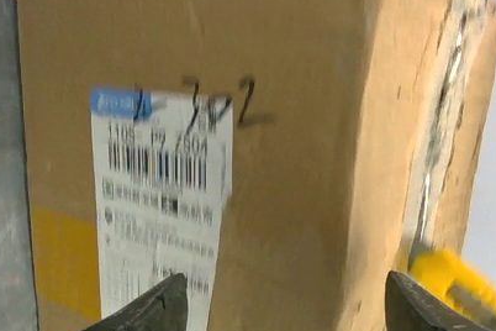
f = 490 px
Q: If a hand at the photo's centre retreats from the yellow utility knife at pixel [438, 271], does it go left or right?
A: Left.
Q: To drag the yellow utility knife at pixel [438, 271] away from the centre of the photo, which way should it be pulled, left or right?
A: Right.
